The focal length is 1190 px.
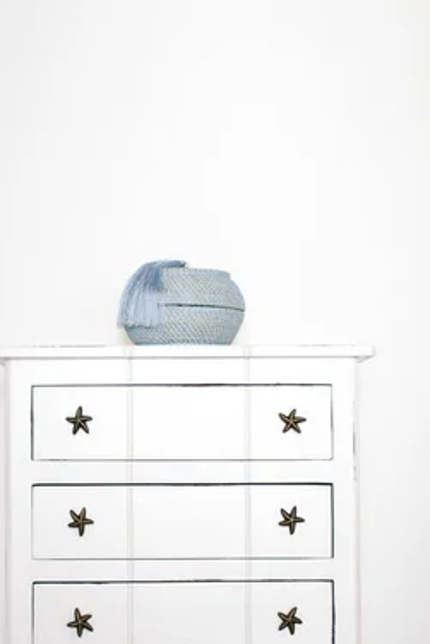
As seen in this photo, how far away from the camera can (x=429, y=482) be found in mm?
3080

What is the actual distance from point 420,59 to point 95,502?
58.3 inches

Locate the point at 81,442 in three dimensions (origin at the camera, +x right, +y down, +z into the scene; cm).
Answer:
(-29, 26, 259)

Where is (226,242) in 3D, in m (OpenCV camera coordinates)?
(0.03, -0.21, 3.14)

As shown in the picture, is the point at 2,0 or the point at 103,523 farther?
the point at 2,0

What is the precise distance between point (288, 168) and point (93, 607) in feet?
4.19

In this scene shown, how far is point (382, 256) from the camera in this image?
314cm

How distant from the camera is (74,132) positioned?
316 centimetres

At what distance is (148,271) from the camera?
2.74 metres

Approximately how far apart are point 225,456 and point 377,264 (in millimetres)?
813

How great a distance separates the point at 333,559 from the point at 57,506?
2.02 feet

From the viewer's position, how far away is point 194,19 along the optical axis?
3.19 meters

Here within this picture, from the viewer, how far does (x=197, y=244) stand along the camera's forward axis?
314 cm

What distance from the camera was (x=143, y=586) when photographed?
255 centimetres

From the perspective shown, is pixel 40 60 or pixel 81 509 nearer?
pixel 81 509

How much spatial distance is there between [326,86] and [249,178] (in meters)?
0.32

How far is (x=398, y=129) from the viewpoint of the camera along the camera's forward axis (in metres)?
3.17

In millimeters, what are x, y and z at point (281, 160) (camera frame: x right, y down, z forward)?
(176, -426, 3164)

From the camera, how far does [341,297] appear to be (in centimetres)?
312

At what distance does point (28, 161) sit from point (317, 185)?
0.76 meters

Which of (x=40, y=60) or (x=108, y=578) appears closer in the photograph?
(x=108, y=578)
